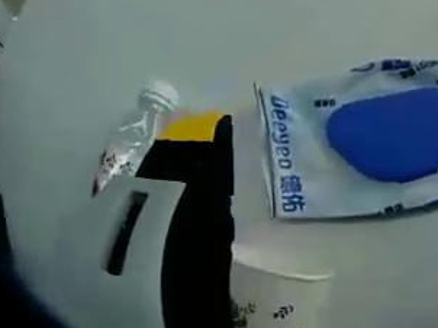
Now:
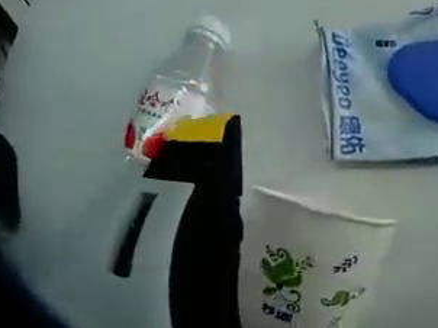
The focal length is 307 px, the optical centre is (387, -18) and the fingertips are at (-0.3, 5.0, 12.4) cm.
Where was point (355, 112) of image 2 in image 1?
[295, 171]
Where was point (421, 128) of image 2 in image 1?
[361, 186]
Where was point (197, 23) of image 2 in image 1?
[148, 87]
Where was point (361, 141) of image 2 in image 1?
[302, 199]
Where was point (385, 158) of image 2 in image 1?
[325, 216]
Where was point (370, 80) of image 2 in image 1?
[310, 140]
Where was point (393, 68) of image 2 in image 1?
[332, 128]
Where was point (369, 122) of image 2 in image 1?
[309, 181]
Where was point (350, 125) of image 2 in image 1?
[291, 184]
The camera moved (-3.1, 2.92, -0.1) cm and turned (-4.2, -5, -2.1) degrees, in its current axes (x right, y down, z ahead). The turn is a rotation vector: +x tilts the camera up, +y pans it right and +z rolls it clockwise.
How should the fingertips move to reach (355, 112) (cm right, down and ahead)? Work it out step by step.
Match in image 1: (295, 171)
Lens distortion: too large to triangulate
Depth ≈ 19.3 cm
Right of the camera ≈ -2.2 cm
Down from the camera ≈ 8.7 cm
Offset = (right, down, depth) - fingertips = (-2.2, 8.7, 19.3) - (-0.3, 5.0, 12.4) = (-1.9, 3.7, 6.9) cm
Would closing now pinch that exact spot? no
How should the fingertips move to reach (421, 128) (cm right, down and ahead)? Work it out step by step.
Match in image 1: (361, 186)
Lens distortion: too large to triangulate
Depth ≈ 19.1 cm
Right of the camera ≈ 2.3 cm
Down from the camera ≈ 9.9 cm
Offset = (right, down, depth) - fingertips = (2.3, 9.9, 19.1) - (-0.3, 5.0, 12.4) = (2.6, 4.9, 6.7) cm
Would closing now pinch that exact spot? no
